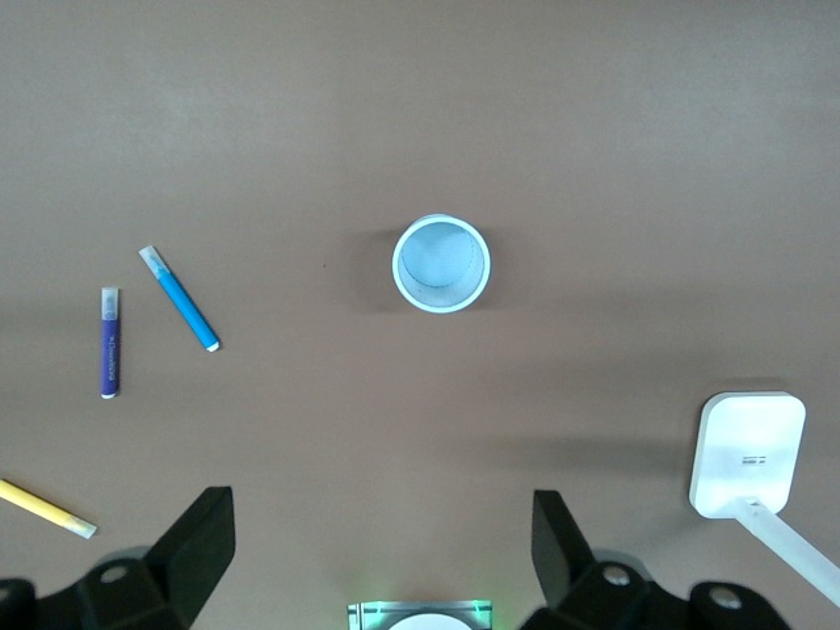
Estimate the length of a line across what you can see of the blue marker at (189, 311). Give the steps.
Physical span ≈ 13.3 cm
Opposite edges: (145, 248), (216, 349)
Span in pixels = √((216 - 145)² + (349 - 248)²) = 123 px
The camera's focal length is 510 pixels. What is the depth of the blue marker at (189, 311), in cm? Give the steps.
Depth = focal length × physical span / span in pixels = 510 × 13.3 / 123 = 55.1 cm
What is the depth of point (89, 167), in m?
0.530
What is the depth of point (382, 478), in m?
0.631
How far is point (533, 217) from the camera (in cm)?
55.3
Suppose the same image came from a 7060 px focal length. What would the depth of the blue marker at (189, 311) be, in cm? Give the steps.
Depth = focal length × physical span / span in pixels = 7060 × 13.3 / 123 = 763.4 cm
